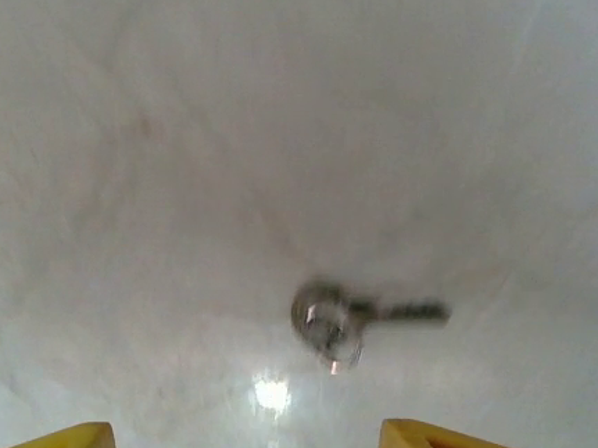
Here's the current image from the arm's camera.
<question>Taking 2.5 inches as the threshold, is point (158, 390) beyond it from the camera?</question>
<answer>Yes</answer>
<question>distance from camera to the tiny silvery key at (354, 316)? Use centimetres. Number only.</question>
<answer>12.5</answer>
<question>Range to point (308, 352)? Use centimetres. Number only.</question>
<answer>13.0</answer>
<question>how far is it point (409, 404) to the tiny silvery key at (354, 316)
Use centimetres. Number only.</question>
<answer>2.5</answer>
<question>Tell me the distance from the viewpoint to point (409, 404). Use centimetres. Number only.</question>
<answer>12.9</answer>
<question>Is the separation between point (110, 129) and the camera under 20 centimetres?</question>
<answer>Yes</answer>
